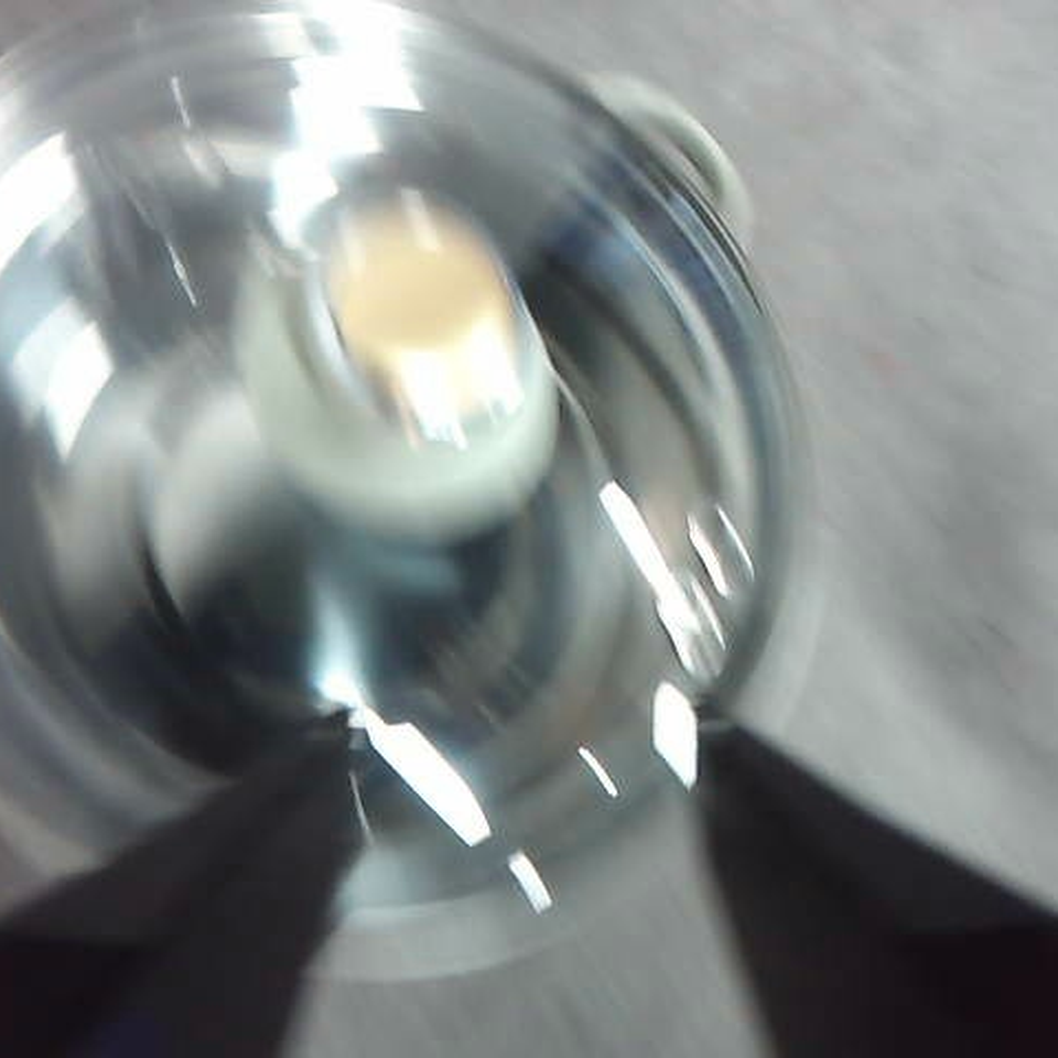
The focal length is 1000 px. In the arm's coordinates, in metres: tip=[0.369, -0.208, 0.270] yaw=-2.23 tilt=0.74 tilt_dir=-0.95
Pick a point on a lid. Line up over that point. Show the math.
Lid: at (133, 441)
Spot straight below the gripper: (387, 831)
Offset right in the image ≈ -0.076 m
Offset up in the image ≈ 0.109 m
Image right, in the arm's axes = (cos(yaw), sin(yaw)) = (cos(-2.23), sin(-2.23)) = (-0.612, -0.790)
Image up, in the arm's axes = (-sin(yaw), cos(yaw)) = (0.790, -0.612)
Move = offset right × image right + offset up × image up = -0.076 × (-0.612, -0.790) + 0.109 × (0.790, -0.612) = (0.133, -0.007) m
New position = tip + move = (0.369, -0.208) + (0.133, -0.007) = (0.502, -0.215) m
Length of the move = √(0.133² + (-0.007)²) = 0.133 m
Already lined up (within 0.02 m)? 0.133 ≥ 0.02, so no
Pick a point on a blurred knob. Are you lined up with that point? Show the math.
Blurred knob: at (408, 375)
Spot straight below the gripper: (387, 831)
Offset right in the image ≈ -0.010 m, ignoring height (the point only appears right of the landing spot because of the viewpoint)
Offset up in the image ≈ 0.083 m
Image right, in the arm's axes = (cos(yaw), sin(yaw)) = (cos(-2.23), sin(-2.23)) = (-0.612, -0.790)
Image up, in the arm's axes = (-sin(yaw), cos(yaw)) = (0.790, -0.612)
Move = offset right × image right + offset up × image up = -0.010 × (-0.612, -0.790) + 0.083 × (0.790, -0.612) = (0.072, -0.043) m
New position = tip + move = (0.369, -0.208) + (0.072, -0.043) = (0.441, -0.251) m
Length of the move = √(0.072² + (-0.043)²) = 0.084 m
Lined up (within 0.02 m)? 0.084 ≥ 0.02, so no
